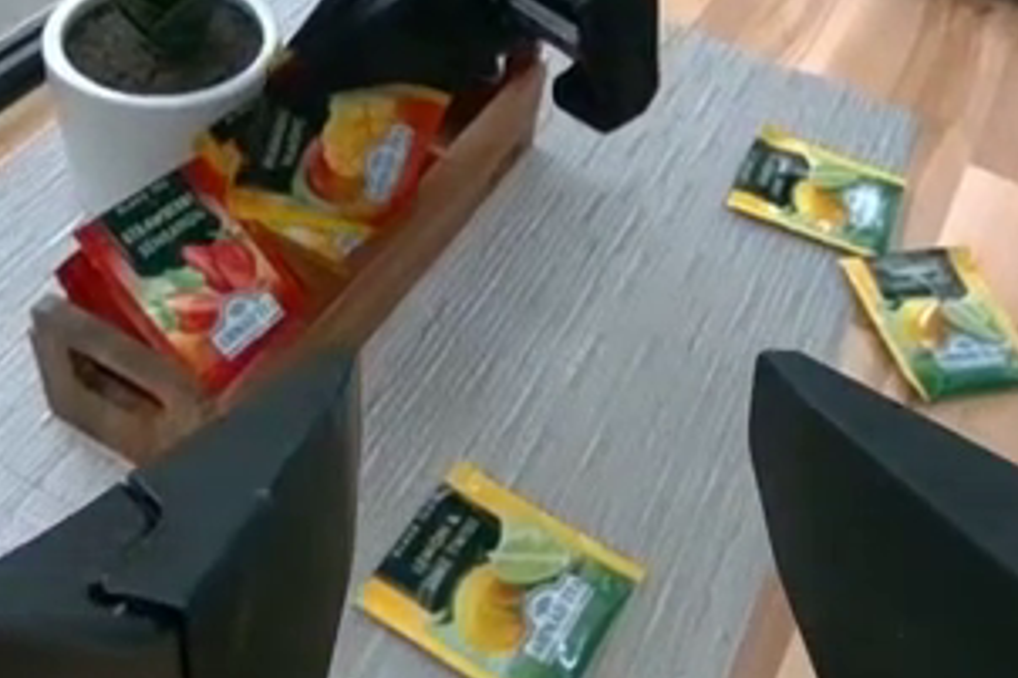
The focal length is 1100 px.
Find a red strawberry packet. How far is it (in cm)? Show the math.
Position in the image: (190, 278)
Edge pixels: (118, 207), (245, 368)
Size in the image = √((245 − 118)² + (368 − 207)²) = 205 px
Physical size ≈ 7.0 cm
Depth = focal length × physical size / size in the image = 1100 × 7.0 / 205 = 37.6 cm
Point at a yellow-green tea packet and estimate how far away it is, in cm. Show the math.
Position in the image: (497, 588)
Edge pixels: (402, 533), (599, 650)
Size in the image = √((599 − 402)² + (650 − 533)²) = 229 px
Physical size ≈ 7.6 cm
Depth = focal length × physical size / size in the image = 1100 × 7.6 / 229 = 36.5 cm
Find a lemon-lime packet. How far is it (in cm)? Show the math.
Position in the image: (814, 190)
Edge pixels: (744, 164), (897, 225)
Size in the image = √((897 − 744)² + (225 − 164)²) = 165 px
Physical size ≈ 7.7 cm
Depth = focal length × physical size / size in the image = 1100 × 7.7 / 165 = 51.3 cm
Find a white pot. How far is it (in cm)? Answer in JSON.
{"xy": [123, 133], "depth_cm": 42.6}
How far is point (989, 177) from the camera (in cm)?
55.2
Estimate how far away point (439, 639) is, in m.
0.351
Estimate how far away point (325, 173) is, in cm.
41.4
